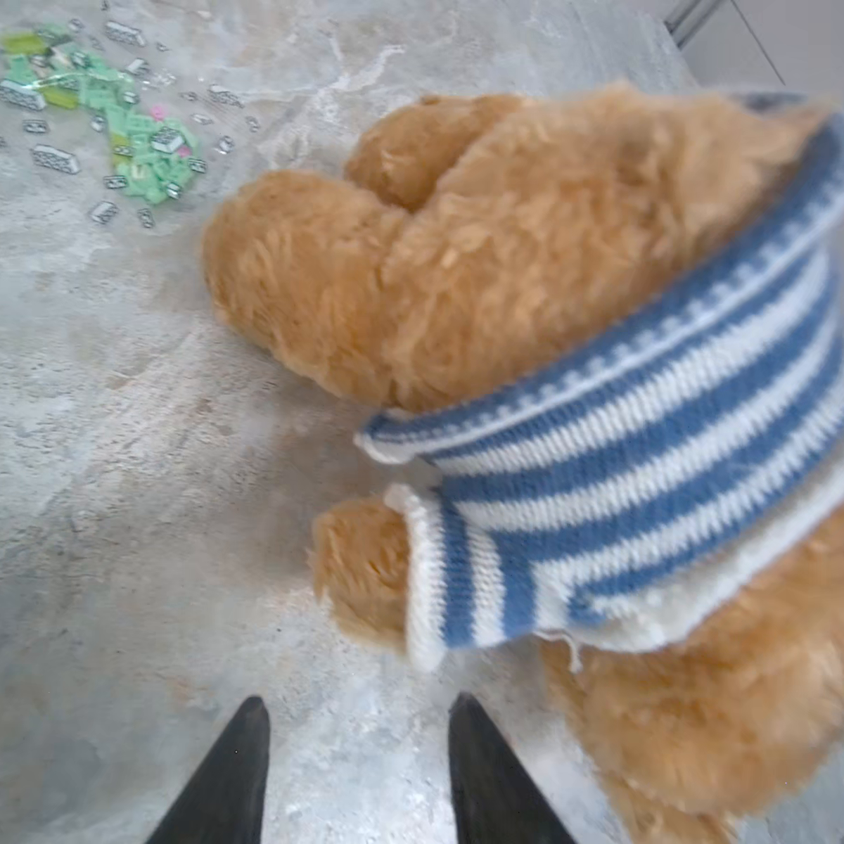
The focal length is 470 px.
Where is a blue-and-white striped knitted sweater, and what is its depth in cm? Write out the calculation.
Location: (636, 476)
Edge pixels: (597, 337), (752, 575)
Span in the image = sqrt((752 - 597)^2 + (575 - 337)^2) = 284 px
Actual span: about 6.0 cm
Distance = focal length * actual span / span in the image = 470 * 6.0 / 284 = 9.9 cm
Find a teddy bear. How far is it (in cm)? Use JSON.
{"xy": [556, 276], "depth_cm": 10.3}
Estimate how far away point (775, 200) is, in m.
0.09
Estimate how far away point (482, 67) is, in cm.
38.3
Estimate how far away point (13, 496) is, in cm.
16.6
